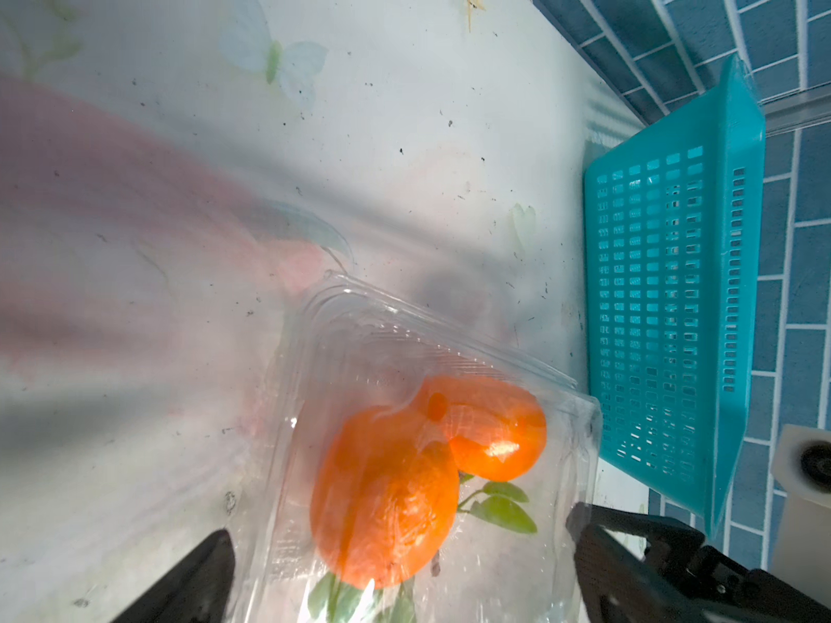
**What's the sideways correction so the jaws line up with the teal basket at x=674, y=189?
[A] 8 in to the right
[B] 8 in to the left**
A

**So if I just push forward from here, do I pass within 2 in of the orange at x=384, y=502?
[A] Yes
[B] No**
A

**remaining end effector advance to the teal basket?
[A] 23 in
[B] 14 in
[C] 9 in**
C

